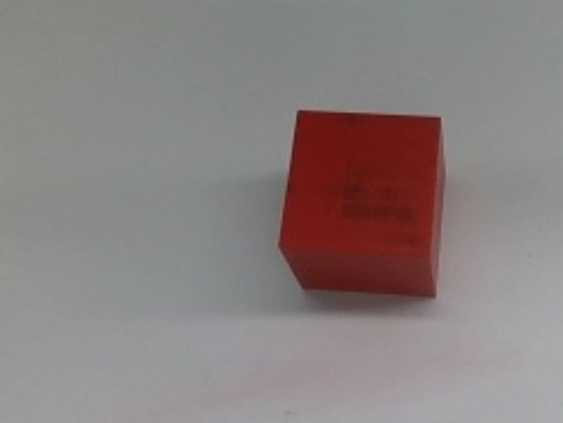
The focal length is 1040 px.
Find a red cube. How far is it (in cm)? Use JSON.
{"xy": [361, 201], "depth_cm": 34.8}
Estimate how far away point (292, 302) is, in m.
0.393
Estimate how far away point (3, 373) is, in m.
0.391
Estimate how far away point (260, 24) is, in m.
0.449
